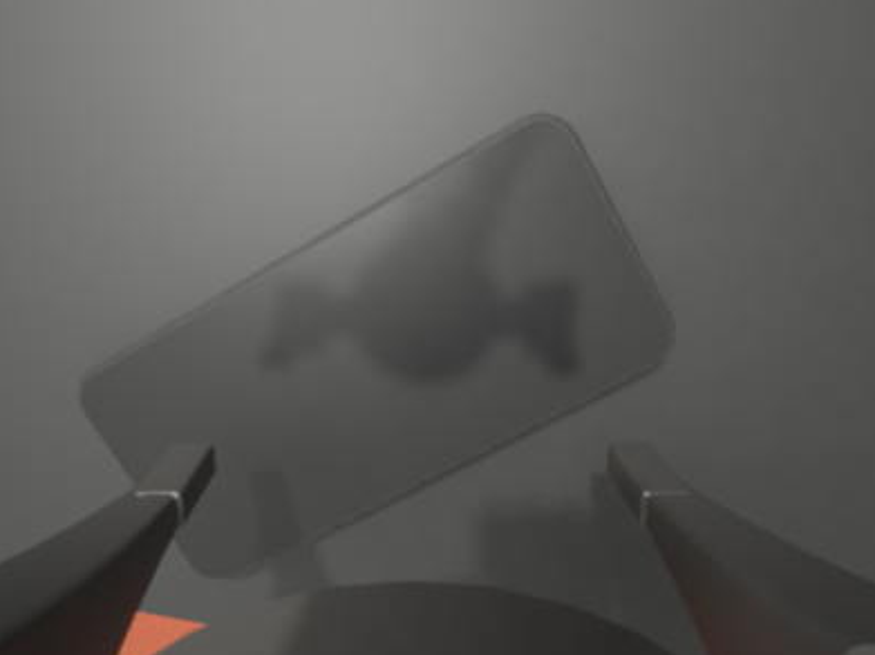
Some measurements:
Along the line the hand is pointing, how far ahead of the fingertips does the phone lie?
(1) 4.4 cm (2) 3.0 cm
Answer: 2
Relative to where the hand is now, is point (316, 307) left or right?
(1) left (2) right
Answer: 1
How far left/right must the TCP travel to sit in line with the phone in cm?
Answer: left 0.6 cm
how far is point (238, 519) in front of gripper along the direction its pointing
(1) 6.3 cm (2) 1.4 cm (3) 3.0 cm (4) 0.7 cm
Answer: 3
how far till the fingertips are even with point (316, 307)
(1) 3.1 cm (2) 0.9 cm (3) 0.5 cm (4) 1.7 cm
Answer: 1
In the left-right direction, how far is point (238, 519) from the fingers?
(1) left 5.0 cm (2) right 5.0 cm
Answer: 1
